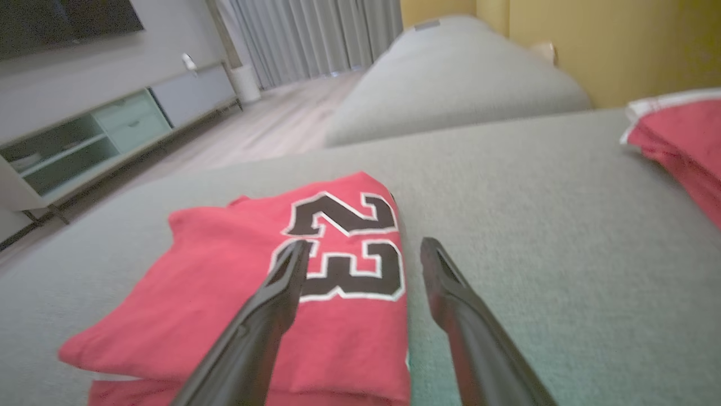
### How far does the camera sit from the point at (410, 195) in cm?
25.0 cm

### How far does the camera sit from the point at (600, 213) in cm?
18.6 cm

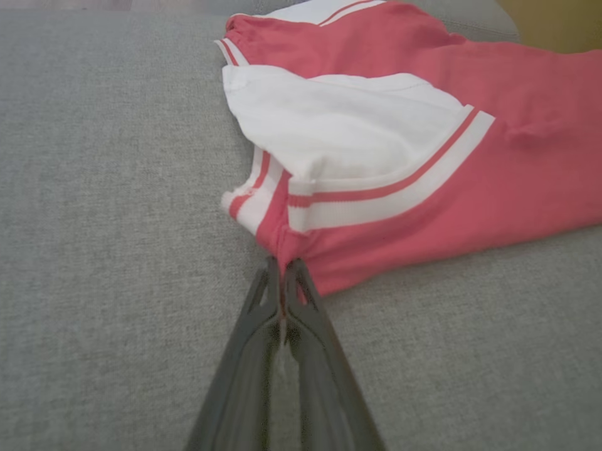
### How far does the camera sit from the point at (178, 44) in cm?
20.8 cm

### How far does the camera sit from the point at (523, 62) in cm?
28.6 cm

